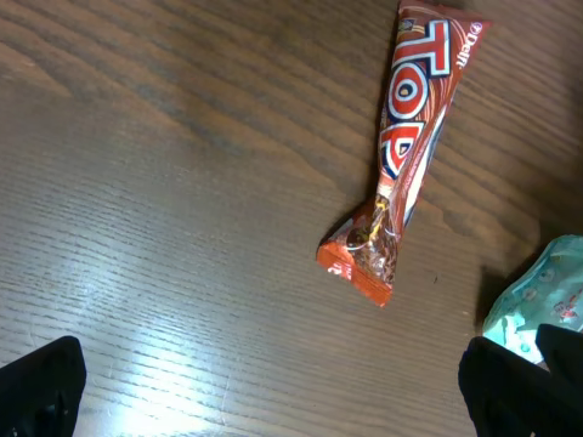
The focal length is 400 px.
- Camera-to-pixel (x=276, y=191) range?
- about 24.5 cm
- Quick check: how far is pixel (x=64, y=355) from pixel (x=412, y=153)?
- about 19.6 cm
- Which one is less deep in the scene, pixel (x=50, y=304) or pixel (x=538, y=210)?
- pixel (x=50, y=304)
- From the camera, how far is pixel (x=101, y=56)?
- about 20.8 cm
- From this vantage point, how far off is pixel (x=64, y=355)?
- about 8.5 cm
